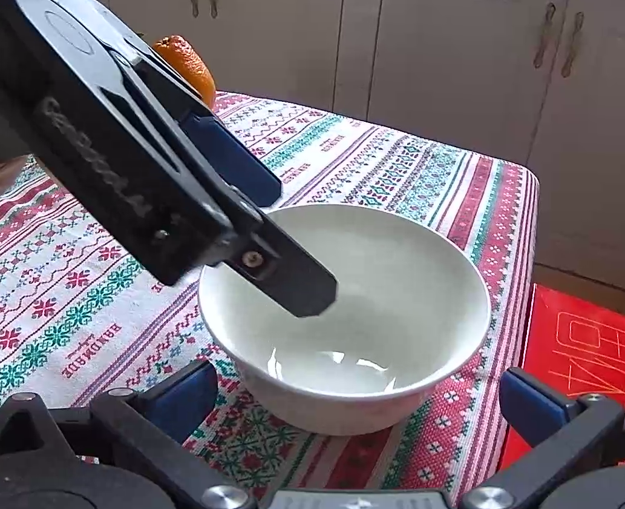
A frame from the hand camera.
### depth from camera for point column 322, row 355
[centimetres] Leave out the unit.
18.2

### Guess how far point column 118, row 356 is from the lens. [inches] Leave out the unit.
7.9

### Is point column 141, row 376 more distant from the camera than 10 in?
no

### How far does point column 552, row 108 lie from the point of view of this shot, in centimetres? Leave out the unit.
80.9

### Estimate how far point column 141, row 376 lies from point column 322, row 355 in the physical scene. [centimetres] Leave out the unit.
8.5

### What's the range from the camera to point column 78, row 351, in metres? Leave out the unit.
0.200

